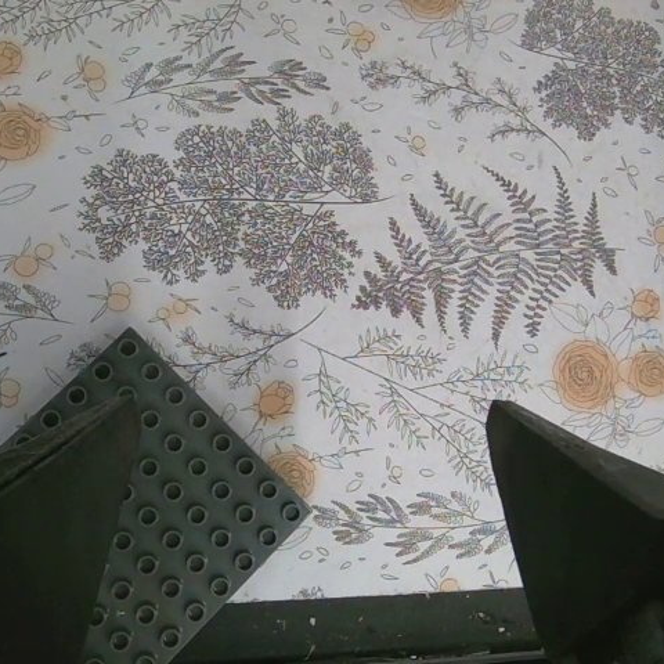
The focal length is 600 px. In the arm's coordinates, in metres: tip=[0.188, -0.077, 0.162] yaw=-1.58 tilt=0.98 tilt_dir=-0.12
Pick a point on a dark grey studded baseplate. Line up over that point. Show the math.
Dark grey studded baseplate: at (212, 511)
Where the gripper would land: (266, 404)
Offset right in the image ≈ -0.027 m
Offset up in the image ≈ -0.051 m
Image right, in the arm's axes = (cos(yaw), sin(yaw)) = (cos(-1.58), sin(-1.58)) = (-0.009, -1.000)
Image up, in the arm's axes = (-sin(yaw), cos(yaw)) = (1.000, -0.009)
Move = offset right * image right + offset up * image up = -0.027 * (-0.009, -1.000) + (-0.051) * (1.000, -0.009) = (-0.051, 0.027) m
Target = tip + move = (0.188, -0.077) + (-0.051, 0.027) = (0.137, -0.050) m
Distance to move = sqrt((-0.051)^2 + 0.027^2) = 0.058 m
Lined up to begin with (within 0.02 m)? 0.058 >= 0.02, so no
